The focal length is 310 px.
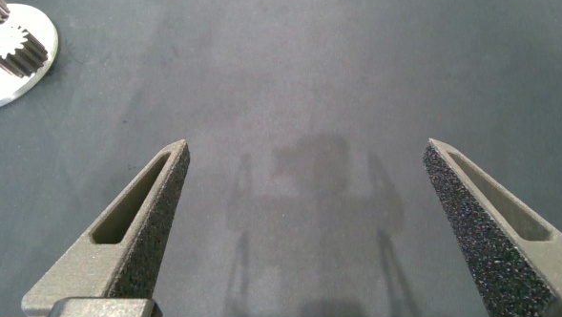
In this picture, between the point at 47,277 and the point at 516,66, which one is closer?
the point at 47,277

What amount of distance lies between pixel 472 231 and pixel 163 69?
0.29 m

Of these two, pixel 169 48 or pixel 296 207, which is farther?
pixel 169 48

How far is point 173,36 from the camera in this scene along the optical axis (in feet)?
1.04

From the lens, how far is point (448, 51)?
0.928ft

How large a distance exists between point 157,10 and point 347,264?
1.039 feet

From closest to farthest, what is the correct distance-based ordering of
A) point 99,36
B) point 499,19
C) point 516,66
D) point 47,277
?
point 47,277 < point 516,66 < point 499,19 < point 99,36

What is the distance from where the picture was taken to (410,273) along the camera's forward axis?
0.21 m

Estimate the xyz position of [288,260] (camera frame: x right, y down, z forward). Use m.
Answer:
(0.005, 0.073, 0.220)

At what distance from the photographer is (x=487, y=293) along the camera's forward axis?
0.09 meters

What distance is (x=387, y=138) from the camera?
9.92 inches

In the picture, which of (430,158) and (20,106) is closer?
(430,158)

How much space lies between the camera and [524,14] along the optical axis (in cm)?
29.4

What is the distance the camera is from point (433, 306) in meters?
0.20

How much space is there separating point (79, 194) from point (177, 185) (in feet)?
0.61

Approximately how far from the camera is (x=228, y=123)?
0.884 feet

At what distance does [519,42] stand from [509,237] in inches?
11.22

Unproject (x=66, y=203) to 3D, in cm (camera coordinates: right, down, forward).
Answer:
(-17.7, 3.7, 25.1)

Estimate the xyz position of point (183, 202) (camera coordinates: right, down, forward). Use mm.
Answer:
(-77, 35, 242)

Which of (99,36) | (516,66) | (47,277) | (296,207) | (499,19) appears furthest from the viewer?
(99,36)

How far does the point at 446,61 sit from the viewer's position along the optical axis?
0.28 metres

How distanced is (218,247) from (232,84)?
0.15 meters

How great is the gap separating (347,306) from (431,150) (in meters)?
0.13
